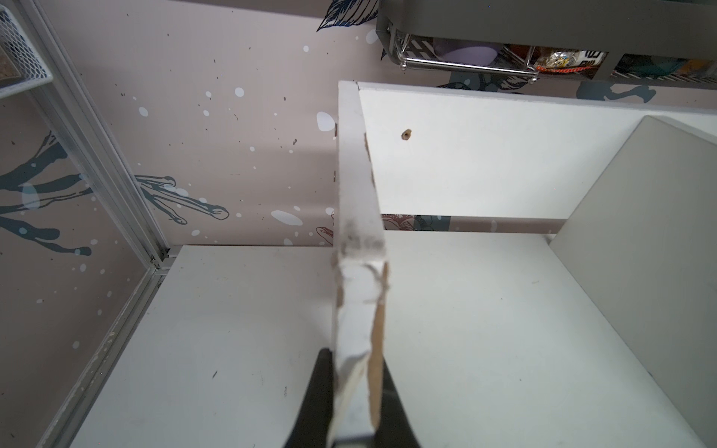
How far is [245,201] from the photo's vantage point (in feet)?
1.60

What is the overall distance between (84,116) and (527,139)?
1.763ft

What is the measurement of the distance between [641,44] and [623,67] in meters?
0.04

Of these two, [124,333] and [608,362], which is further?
[124,333]

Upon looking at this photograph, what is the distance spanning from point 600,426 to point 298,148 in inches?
17.34

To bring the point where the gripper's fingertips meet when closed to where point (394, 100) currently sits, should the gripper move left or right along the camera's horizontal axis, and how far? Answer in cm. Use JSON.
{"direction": "right", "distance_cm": 2.1}

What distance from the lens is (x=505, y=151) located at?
0.16 m

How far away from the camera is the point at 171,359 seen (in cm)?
35.9

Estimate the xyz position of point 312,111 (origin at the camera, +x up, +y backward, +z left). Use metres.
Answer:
(0.163, -0.406, 0.068)

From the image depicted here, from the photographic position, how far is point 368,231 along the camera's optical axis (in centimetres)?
5.4

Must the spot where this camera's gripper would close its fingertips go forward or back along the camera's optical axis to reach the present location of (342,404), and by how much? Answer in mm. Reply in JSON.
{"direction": "back", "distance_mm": 43}

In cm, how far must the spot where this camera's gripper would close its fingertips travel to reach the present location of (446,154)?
12.0

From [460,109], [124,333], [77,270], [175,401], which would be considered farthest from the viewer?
[124,333]

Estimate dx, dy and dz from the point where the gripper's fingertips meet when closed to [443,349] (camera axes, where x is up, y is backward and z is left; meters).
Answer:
(-0.022, -0.054, -0.053)

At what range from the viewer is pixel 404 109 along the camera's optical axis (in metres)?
0.14

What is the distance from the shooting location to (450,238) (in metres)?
0.21

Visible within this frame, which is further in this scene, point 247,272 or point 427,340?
point 247,272

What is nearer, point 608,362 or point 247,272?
point 608,362

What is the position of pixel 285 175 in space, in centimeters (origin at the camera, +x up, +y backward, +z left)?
(7.6, -46.7, 12.8)

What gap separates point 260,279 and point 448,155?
0.41 m

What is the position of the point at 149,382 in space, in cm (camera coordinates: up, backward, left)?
(-20.7, -33.8, 27.6)

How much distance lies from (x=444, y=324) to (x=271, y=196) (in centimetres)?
40.9

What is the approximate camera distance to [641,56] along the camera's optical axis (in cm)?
24.6

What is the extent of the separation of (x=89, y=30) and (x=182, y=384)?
444 millimetres

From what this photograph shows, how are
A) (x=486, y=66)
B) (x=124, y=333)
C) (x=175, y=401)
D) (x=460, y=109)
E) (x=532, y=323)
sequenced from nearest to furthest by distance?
(x=460, y=109) → (x=532, y=323) → (x=486, y=66) → (x=175, y=401) → (x=124, y=333)

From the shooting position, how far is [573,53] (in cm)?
22.3

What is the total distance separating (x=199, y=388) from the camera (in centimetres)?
33.8
